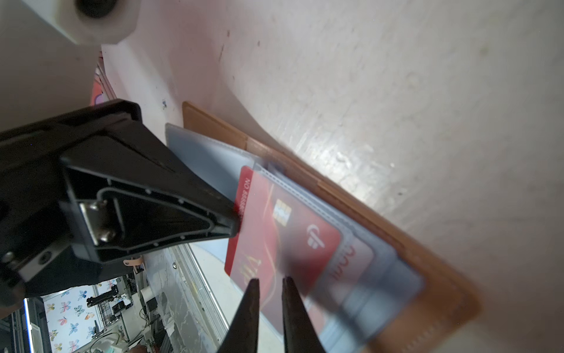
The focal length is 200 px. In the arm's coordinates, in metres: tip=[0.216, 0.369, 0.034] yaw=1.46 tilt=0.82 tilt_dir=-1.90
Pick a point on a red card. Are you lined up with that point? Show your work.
Red card: at (275, 236)
Going straight down, the gripper lands at: (282, 277)
Offset right in the image ≈ -0.004 m
Offset up in the image ≈ 0.022 m
Image right, in the arm's axes = (cos(yaw), sin(yaw)) = (cos(1.46), sin(1.46)) = (0.111, 0.994)
Image up, in the arm's axes = (-sin(yaw), cos(yaw)) = (-0.994, 0.111)
Move = offset right · image right + offset up · image up = -0.004 · (0.111, 0.994) + 0.022 · (-0.994, 0.111) = (-0.022, -0.002) m
Goal = tip + move = (0.216, 0.369) + (-0.022, -0.002) = (0.194, 0.367) m
Distance to move = √((-0.022)² + (-0.002)²) = 0.022 m
Lined up (within 0.02 m)? 0.022 ≥ 0.02, so no
